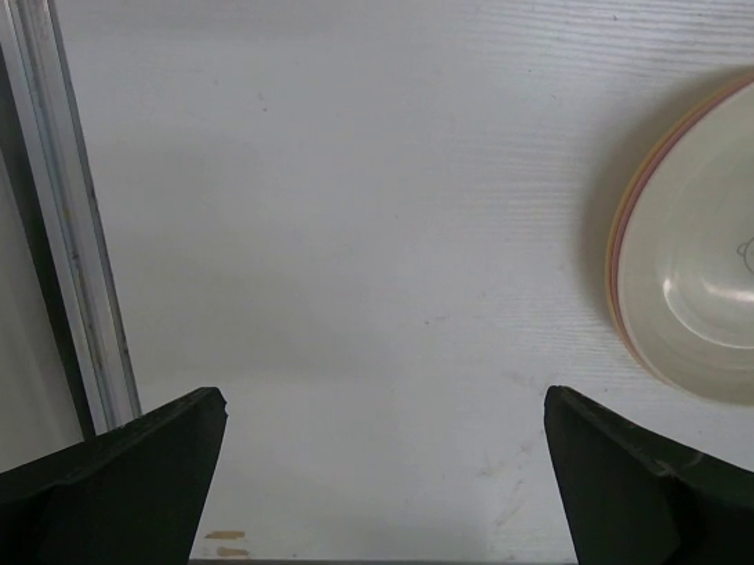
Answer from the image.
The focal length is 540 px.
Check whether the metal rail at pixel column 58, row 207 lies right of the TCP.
Nope.
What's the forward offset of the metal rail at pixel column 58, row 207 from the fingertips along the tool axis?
About 18.9 cm.
